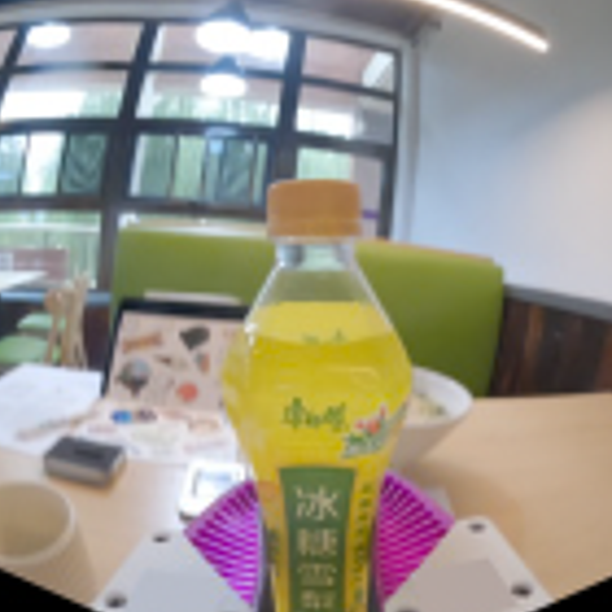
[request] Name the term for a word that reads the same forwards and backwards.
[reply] A palindrome
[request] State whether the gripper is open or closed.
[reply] Partly open, around the bottle
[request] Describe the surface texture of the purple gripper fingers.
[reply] They have rows of thin ridges or slats.
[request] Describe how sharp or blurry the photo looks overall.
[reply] The photo is soft and blurry overall, with little fine detail.
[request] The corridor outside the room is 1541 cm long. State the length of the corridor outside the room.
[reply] The corridor outside the room is 1541 cm long.
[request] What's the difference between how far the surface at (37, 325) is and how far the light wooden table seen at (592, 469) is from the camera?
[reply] 1.64m.
